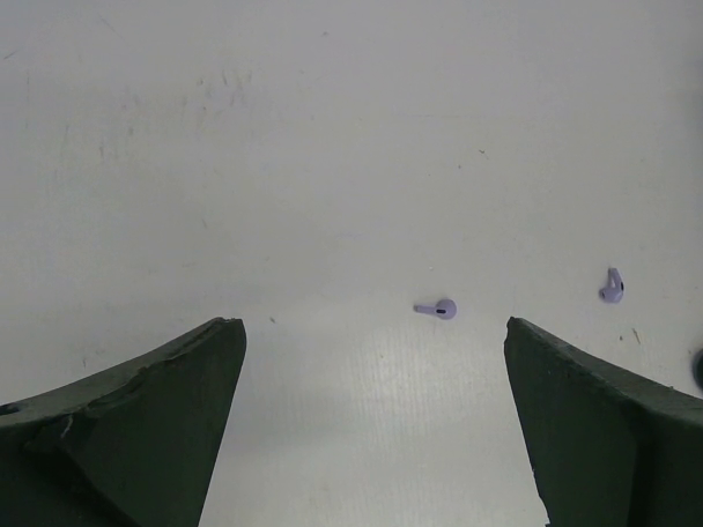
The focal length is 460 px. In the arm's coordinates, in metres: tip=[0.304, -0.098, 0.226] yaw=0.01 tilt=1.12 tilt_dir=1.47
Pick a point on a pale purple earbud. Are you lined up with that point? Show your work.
Pale purple earbud: at (613, 294)
Spot straight below the gripper: (314, 356)
Offset right in the picture: about 0.261 m
Offset up in the picture: about 0.057 m
Picture right, in the arm's axes = (cos(yaw), sin(yaw)) = (cos(0.01), sin(0.01)) = (1.000, 0.010)
Picture up, in the arm's axes = (-sin(yaw), cos(yaw)) = (-0.010, 1.000)
Move = offset right * picture right + offset up * picture up = 0.261 * (1.000, 0.010) + 0.057 * (-0.010, 1.000) = (0.260, 0.060) m
Target = tip + move = (0.304, -0.098) + (0.260, 0.060) = (0.564, -0.038) m
Distance to move = sqrt(0.260^2 + 0.060^2) = 0.267 m
Lined up (within 0.02 m)? 0.267 >= 0.02, so no
